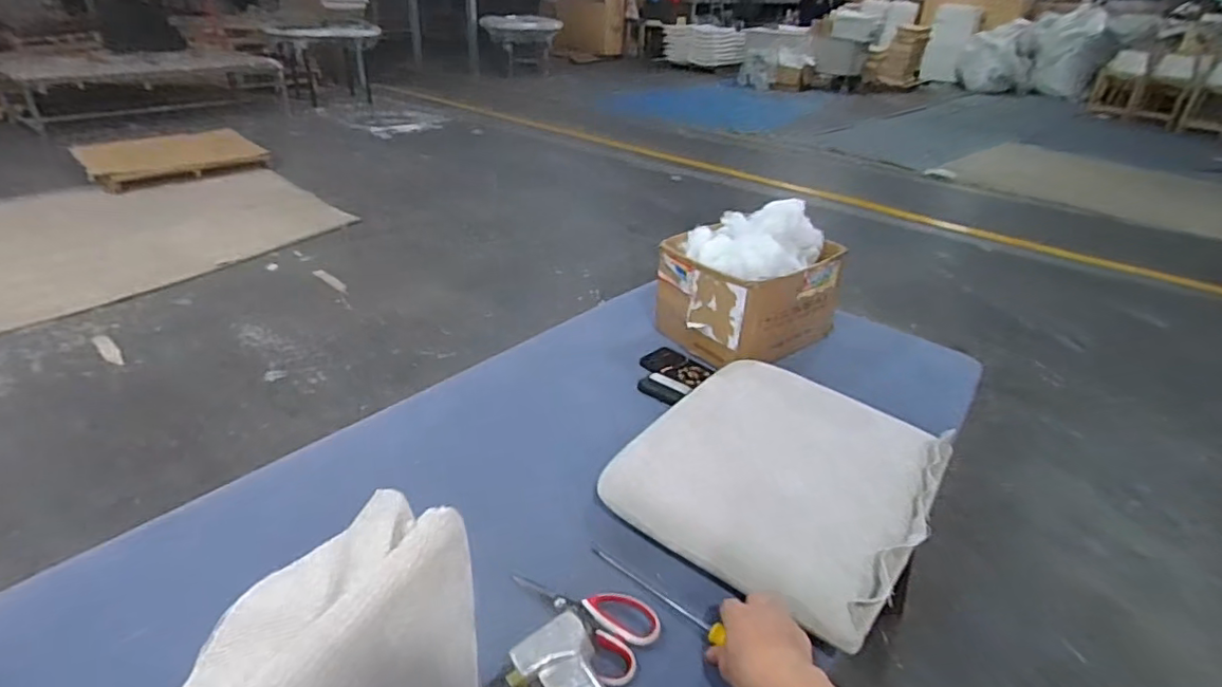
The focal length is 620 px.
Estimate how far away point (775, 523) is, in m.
0.83
